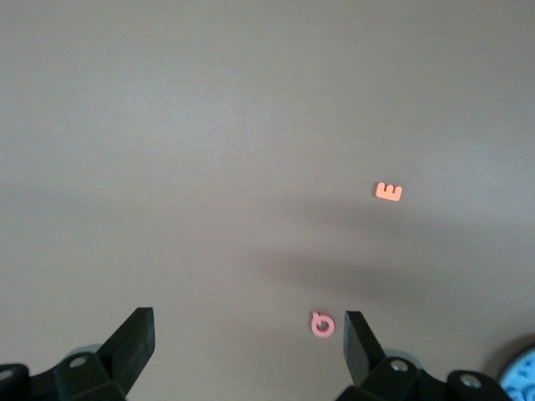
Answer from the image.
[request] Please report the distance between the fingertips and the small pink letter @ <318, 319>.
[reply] 32.8 cm
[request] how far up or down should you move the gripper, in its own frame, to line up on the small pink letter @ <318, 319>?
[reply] 13.0 cm down
